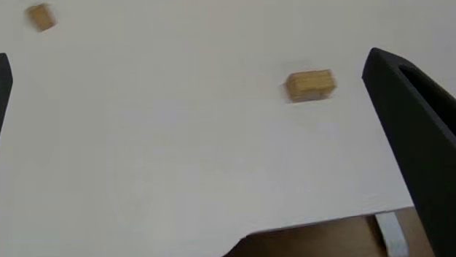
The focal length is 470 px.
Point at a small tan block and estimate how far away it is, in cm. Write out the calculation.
Location: (309, 86)
Edge pixels: (286, 88), (334, 82)
Size in the image = √((334 - 286)² + (88 - 82)²) = 48 px
Physical size ≈ 6.7 cm
Depth = focal length · physical size / size in the image = 470 · 6.7 / 48 = 65.6 cm
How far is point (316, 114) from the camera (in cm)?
67.3
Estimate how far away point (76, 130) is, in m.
0.62
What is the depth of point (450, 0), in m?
0.81
